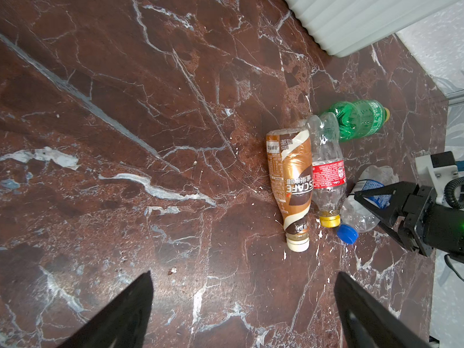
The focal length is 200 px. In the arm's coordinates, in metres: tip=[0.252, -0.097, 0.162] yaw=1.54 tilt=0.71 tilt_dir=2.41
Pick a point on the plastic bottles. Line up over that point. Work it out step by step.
Plastic bottles: pixel (327, 177)
Going straight down, the gripper lands at: (176, 226)
Gap right in the picture ≈ 0.191 m
Gap up in the picture ≈ 0.055 m
Picture right, in the arm's axes = (cos(yaw), sin(yaw)) = (cos(1.54), sin(1.54)) = (0.031, 1.000)
Picture up, in the arm's axes = (-sin(yaw), cos(yaw)) = (-1.000, 0.031)
Move = gap right × picture right + gap up × picture up = 0.191 × (0.031, 1.000) + 0.055 × (-1.000, 0.031) = (-0.049, 0.193) m
Goal = tip + move = (0.252, -0.097) + (-0.049, 0.193) = (0.203, 0.096) m
Distance to move = √((-0.049)² + 0.193²) = 0.199 m
Already lined up (within 0.02 m)? 0.199 ≥ 0.02, so no
